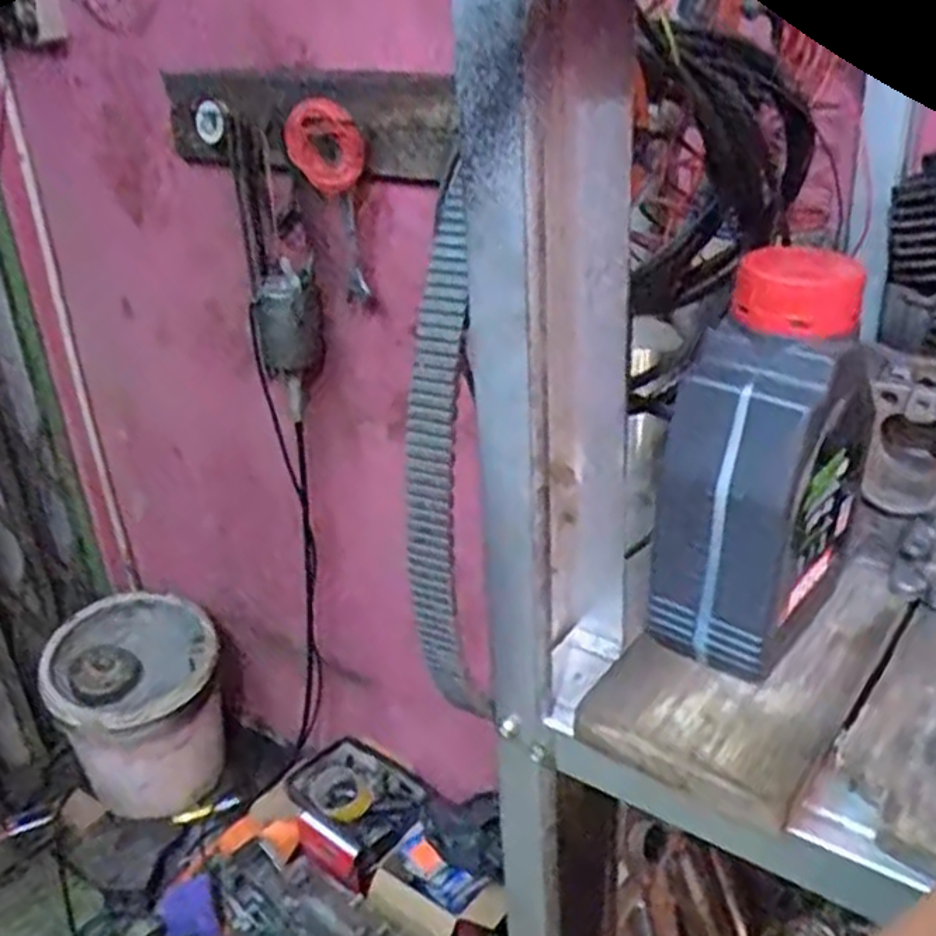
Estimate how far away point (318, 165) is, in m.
1.065
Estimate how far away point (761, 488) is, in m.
0.423
